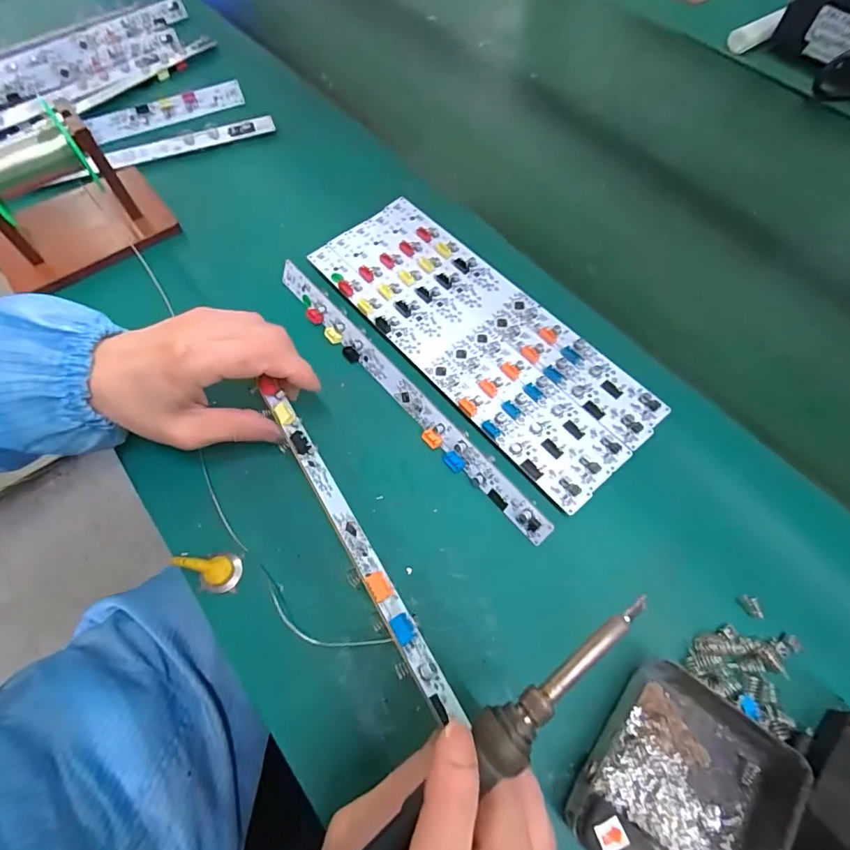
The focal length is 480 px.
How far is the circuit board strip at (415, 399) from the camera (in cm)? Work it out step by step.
Edges: (282, 275), (546, 539)
Actual span ~ 26.6 cm
Apparent span = sqrt((546 - 282)**2 + (539 - 275)**2) = 373 px
Distance from the camera = focal length * actual span / apparent span = 480 * 26.6 / 373 = 34.2 cm
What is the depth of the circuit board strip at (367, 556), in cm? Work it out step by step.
Edges: (264, 378), (451, 718)
Actual span ~ 20.6 cm
Apparent span = sqrt((451 - 264)**2 + (718 - 378)**2) = 388 px
Distance from the camera = focal length * actual span / apparent span = 480 * 20.6 / 388 = 25.5 cm
